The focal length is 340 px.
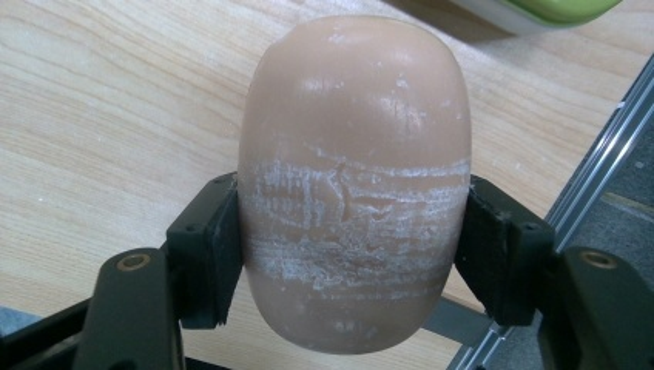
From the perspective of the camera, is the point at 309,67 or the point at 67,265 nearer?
the point at 309,67

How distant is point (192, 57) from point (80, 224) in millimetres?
94

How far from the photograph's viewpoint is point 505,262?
0.227 feet

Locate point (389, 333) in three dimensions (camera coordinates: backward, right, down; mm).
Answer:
(-80, 15, 36)

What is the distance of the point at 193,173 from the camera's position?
0.149 meters

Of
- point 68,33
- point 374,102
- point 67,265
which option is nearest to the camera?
point 374,102

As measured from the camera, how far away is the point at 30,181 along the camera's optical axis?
0.147 meters

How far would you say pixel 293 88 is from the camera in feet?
0.219

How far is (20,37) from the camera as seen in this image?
13.0 centimetres

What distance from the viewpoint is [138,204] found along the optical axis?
0.152m

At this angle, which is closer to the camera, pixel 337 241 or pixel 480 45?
pixel 337 241

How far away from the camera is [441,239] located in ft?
0.252

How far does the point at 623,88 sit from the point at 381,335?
156mm

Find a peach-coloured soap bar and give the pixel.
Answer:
[352, 176]

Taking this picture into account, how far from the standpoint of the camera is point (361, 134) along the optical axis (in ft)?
0.218

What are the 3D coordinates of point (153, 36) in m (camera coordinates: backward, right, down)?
(-0.131, -0.068, -0.059)

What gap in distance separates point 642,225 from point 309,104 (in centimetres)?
126.3

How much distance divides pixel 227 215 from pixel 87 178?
0.112 meters
